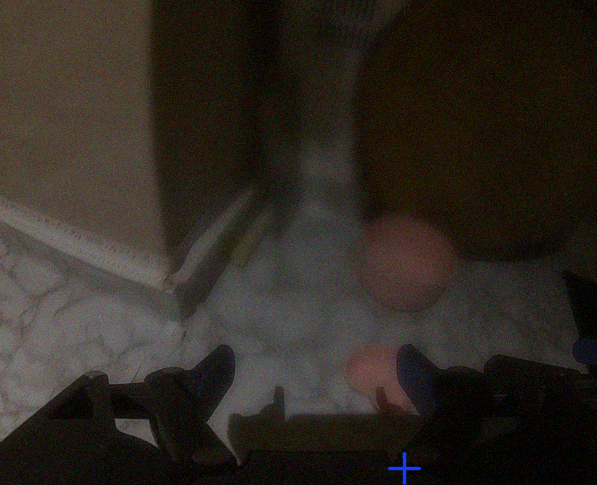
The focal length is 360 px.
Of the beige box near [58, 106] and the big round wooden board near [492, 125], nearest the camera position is the beige box.
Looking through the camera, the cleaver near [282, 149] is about 40.0 cm away.
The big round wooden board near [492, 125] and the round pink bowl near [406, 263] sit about 20.2 cm from each other.
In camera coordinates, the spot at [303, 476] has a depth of 5.2 cm.
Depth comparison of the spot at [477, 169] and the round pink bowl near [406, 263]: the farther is the round pink bowl near [406, 263].
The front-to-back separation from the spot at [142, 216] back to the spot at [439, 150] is 8.6 cm.
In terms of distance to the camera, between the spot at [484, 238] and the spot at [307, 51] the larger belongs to the spot at [484, 238].
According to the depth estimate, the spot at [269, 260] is 42.1 cm from the camera.
